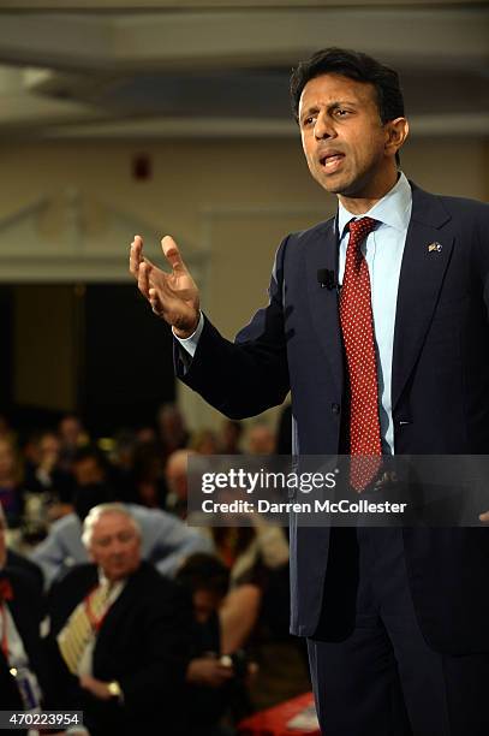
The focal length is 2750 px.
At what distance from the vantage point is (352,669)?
149 inches

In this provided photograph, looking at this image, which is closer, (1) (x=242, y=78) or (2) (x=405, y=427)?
(2) (x=405, y=427)

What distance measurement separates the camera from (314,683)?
12.8ft

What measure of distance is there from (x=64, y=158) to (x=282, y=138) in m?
2.24

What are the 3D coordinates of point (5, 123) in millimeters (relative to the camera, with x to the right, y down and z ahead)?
(-2116, -2164, 24375)

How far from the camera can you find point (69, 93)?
70.0 ft

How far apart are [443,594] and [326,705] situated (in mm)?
258

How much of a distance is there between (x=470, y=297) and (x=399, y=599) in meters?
0.44

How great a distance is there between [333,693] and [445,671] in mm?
195

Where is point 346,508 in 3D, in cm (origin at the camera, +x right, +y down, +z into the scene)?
(14, 20, 385)

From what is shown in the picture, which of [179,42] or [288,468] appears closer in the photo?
[288,468]

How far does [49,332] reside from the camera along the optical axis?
36125 mm

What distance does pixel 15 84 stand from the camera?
2341cm

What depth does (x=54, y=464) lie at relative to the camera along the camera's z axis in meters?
20.0

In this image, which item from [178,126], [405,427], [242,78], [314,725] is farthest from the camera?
[178,126]

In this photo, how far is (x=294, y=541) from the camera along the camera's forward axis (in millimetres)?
3965

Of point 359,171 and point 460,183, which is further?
point 460,183

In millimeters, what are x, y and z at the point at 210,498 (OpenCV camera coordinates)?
(-48, 188, 3969)

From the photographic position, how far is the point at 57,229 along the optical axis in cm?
2755

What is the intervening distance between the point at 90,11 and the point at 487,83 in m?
6.78

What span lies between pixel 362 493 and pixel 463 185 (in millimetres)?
23270

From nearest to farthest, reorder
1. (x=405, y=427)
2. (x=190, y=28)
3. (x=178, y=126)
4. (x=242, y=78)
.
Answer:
1. (x=405, y=427)
2. (x=190, y=28)
3. (x=242, y=78)
4. (x=178, y=126)

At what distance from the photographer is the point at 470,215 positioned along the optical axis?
156 inches
